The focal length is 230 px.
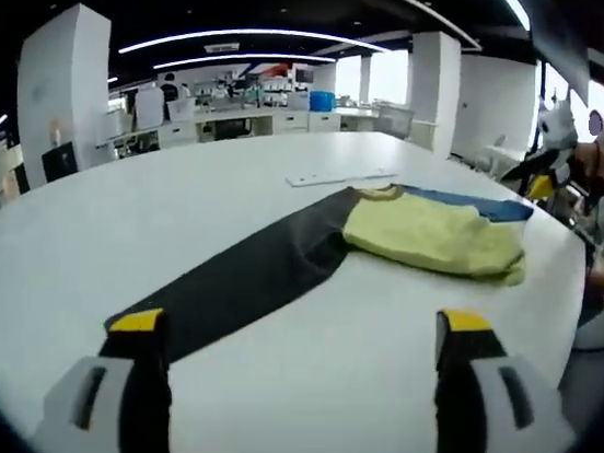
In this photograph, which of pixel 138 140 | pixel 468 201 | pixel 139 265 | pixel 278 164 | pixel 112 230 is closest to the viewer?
pixel 139 265

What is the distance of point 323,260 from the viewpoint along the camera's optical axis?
0.289 meters

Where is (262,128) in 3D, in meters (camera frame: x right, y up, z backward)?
(-0.473, 1.161, -2.544)

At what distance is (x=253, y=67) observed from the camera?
17.882 ft

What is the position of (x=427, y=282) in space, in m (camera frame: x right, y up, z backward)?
(0.157, -0.071, -0.253)

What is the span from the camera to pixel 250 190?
0.472m

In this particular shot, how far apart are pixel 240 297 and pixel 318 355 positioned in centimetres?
10.5

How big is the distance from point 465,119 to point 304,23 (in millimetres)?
4138

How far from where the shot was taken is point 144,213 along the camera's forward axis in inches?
15.00

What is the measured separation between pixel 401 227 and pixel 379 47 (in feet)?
21.245

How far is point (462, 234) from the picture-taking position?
11.24 inches

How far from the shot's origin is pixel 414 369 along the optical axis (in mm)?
161

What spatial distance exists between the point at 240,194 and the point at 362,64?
7.040 metres

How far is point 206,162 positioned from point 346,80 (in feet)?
23.494

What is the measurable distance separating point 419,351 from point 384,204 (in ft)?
0.994

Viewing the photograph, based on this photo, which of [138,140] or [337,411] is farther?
[138,140]

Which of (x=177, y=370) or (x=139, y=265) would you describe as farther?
(x=139, y=265)

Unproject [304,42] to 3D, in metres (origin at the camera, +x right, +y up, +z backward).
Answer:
(0.098, 5.236, -5.036)

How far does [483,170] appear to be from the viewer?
235.6 cm

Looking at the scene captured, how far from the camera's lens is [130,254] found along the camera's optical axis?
278mm

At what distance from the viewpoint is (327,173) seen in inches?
22.35

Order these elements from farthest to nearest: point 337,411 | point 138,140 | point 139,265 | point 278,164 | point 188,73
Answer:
point 188,73 → point 138,140 → point 278,164 → point 139,265 → point 337,411
